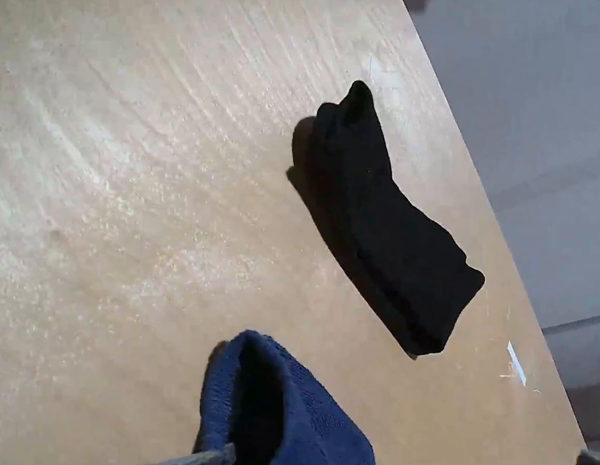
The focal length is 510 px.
### Could you check if pixel (24, 59) is closer to the camera than 40 cm?
Yes

### Could you check if pixel (520, 55) is closer to the camera than 100 cm?
No

### Could you check if pixel (51, 295) is closer to the camera than 8.5 cm?
No

### Could you check if pixel (401, 33) is closer to the camera than 20 cm?
No

### Could you check if pixel (517, 374) is closer to the camera than 20 cm?
No

### Could you check if pixel (227, 34) is closer to the camera than 60 cm?
Yes

### Is it more than 9 cm from the camera to pixel (107, 253)?
Yes

### What is the Euclidean distance between pixel (517, 374) and pixel (401, 33)? Tell me briefly.
29.7 cm

